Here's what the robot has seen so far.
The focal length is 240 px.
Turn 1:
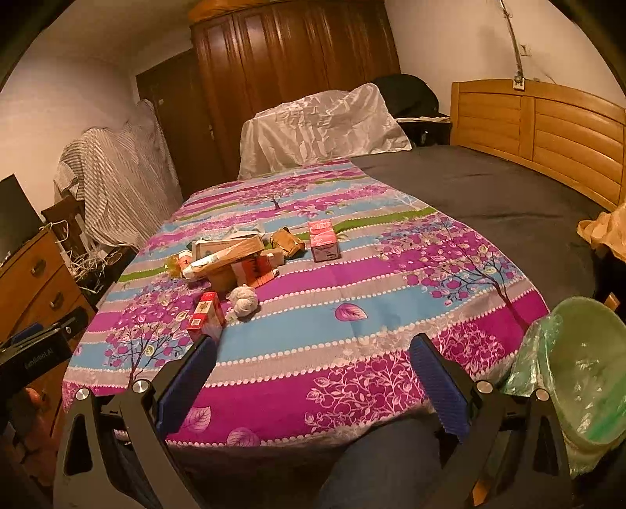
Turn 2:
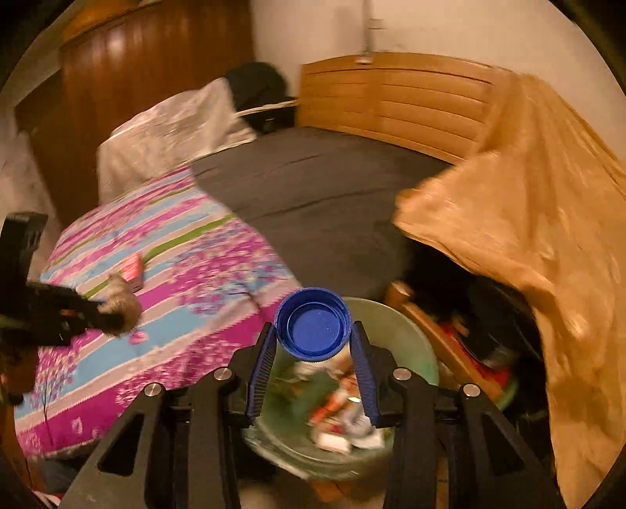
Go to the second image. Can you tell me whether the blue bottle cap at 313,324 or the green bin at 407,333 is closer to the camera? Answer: The blue bottle cap.
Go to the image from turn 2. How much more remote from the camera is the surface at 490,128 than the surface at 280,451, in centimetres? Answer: 22.2cm.
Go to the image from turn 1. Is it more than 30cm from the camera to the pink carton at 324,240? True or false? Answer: True.
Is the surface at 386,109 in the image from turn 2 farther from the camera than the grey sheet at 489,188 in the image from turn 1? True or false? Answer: True.
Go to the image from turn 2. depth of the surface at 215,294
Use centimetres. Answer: 47.2cm.
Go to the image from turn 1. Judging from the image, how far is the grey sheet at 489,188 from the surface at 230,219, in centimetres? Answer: 99.1cm.
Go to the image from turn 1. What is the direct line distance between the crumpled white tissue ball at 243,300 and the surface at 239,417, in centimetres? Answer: 18.9cm.
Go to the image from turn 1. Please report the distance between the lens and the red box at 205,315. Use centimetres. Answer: 31.3cm.
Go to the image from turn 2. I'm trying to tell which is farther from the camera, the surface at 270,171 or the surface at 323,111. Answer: The surface at 323,111.
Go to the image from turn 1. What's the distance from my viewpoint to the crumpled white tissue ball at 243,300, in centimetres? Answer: 37.6cm.
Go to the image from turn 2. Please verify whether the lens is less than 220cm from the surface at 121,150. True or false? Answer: True.
